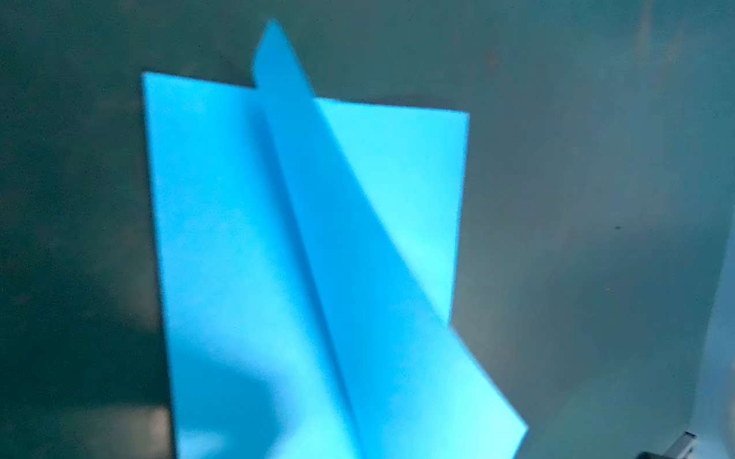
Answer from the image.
Question: For this image, determine the depth of the spot at pixel (374, 62). Give it in m.
Answer: 0.109 meters

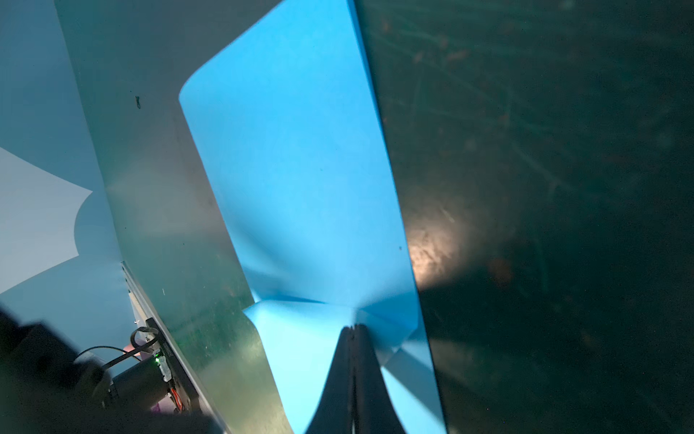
Question: For this image, determine the depth of the spot at pixel (207, 128). Give it in m.
Answer: 0.128 meters

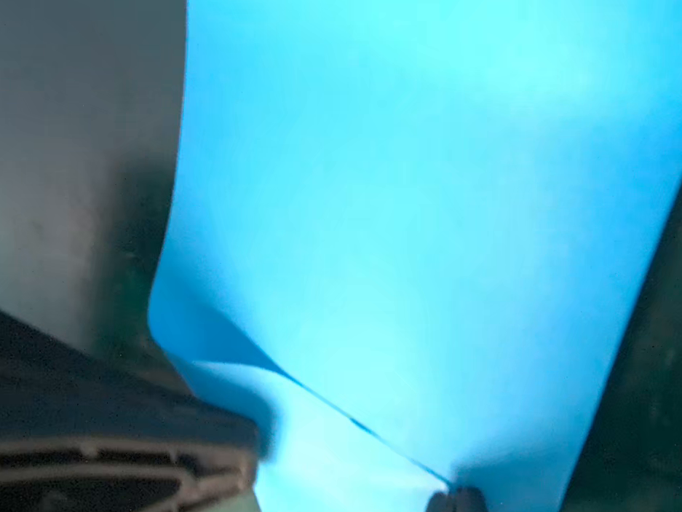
Question: For this image, determine the depth of the spot at pixel (215, 35). Give it in m.
Answer: 0.103 meters

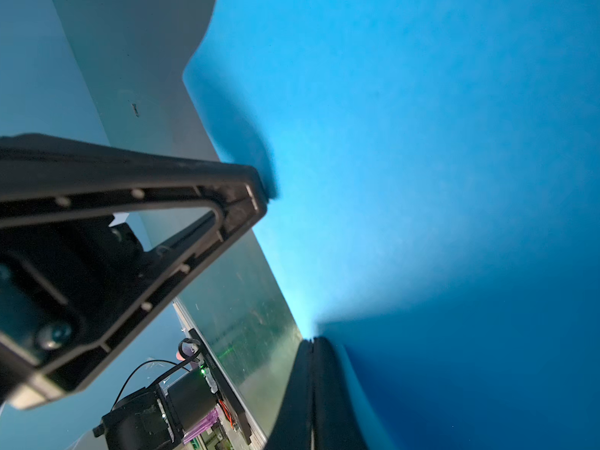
Question: For this image, determine the depth of the spot at pixel (272, 354). Give it in m.
Answer: 0.163 meters

